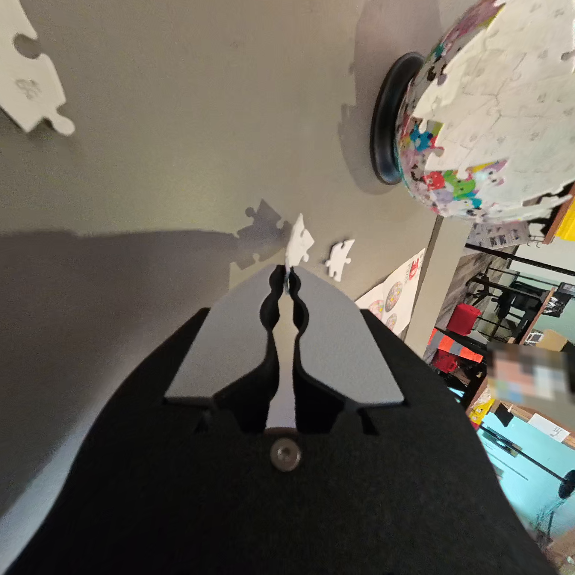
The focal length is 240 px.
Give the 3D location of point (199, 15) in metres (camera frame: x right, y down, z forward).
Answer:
(-0.035, -0.109, 0.097)

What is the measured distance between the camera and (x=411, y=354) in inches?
3.00

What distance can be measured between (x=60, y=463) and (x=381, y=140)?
289 millimetres

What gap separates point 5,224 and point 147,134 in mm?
60

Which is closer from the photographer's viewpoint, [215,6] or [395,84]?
[215,6]

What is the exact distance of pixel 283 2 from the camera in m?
0.114

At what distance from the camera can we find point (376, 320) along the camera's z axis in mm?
90

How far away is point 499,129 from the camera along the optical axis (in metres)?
0.133

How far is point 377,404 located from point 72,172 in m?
0.131

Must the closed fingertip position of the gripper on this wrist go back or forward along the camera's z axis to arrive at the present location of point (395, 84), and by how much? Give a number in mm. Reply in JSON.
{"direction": "forward", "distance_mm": 30}

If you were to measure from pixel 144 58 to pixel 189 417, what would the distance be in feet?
0.416

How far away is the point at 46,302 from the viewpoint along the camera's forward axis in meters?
0.100

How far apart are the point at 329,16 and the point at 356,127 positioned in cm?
6.0

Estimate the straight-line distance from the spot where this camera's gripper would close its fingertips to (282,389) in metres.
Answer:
0.152

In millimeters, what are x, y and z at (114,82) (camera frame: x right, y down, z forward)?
(-64, -76, 89)

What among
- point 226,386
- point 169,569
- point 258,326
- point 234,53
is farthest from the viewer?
point 234,53

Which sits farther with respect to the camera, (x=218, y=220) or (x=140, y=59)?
(x=218, y=220)

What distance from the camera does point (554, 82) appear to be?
12.1 centimetres

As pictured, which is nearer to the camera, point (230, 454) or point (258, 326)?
point (230, 454)

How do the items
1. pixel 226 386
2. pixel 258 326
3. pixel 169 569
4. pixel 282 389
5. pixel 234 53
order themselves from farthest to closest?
pixel 282 389 > pixel 234 53 > pixel 258 326 > pixel 226 386 > pixel 169 569

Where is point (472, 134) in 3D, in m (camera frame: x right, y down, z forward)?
(0.104, -0.086, 0.136)

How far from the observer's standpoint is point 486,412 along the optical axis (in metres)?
2.408

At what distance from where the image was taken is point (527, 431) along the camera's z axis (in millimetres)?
4683

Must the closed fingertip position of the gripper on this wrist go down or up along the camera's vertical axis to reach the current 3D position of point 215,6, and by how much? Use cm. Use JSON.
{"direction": "up", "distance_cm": 10.5}

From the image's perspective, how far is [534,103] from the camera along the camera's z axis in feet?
0.414

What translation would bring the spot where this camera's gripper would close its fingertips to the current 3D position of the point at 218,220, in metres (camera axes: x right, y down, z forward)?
(-0.038, -0.027, -0.009)

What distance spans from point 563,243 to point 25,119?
19.352 ft
